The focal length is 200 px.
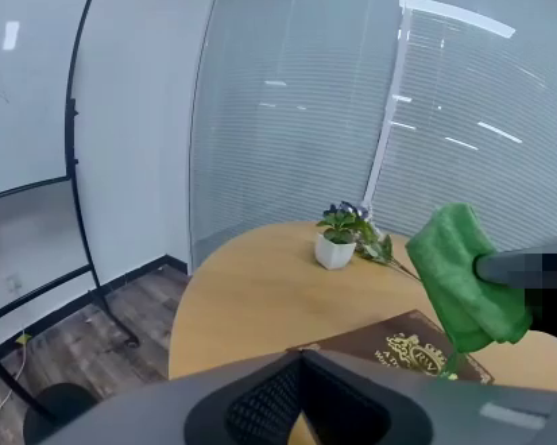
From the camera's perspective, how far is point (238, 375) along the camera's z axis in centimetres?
7.2

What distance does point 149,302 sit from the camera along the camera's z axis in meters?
1.164

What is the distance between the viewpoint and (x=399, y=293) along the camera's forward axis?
0.367 m

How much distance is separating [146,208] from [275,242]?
123.3 cm

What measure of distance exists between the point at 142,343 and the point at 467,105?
188.9cm

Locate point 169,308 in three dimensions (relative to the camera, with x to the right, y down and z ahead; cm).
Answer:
(-70.6, 51.9, 115.7)

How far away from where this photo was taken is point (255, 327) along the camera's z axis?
0.250 m

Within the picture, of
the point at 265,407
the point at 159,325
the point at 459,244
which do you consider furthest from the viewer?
the point at 159,325

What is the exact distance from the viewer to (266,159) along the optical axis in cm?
103.7

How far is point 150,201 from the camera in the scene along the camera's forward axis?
1348 mm

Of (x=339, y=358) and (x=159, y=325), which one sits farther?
(x=159, y=325)

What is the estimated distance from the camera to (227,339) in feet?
0.735

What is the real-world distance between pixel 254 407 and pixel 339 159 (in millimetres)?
934

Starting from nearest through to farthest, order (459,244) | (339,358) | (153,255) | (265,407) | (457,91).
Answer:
1. (265,407)
2. (339,358)
3. (459,244)
4. (457,91)
5. (153,255)

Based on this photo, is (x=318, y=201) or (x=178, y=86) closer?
(x=318, y=201)

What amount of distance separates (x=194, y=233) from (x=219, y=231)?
0.246 meters

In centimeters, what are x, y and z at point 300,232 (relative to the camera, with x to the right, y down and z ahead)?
(6.5, 3.0, 62.1)

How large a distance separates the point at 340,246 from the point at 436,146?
0.693 metres

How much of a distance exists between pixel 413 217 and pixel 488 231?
1.182 feet

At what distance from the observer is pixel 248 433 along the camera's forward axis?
0.171 feet

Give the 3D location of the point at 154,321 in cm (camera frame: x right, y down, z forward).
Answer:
(-74.9, 55.5, 103.3)

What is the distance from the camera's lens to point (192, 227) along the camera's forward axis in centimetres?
140.0

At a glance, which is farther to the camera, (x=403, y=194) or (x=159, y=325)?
(x=159, y=325)
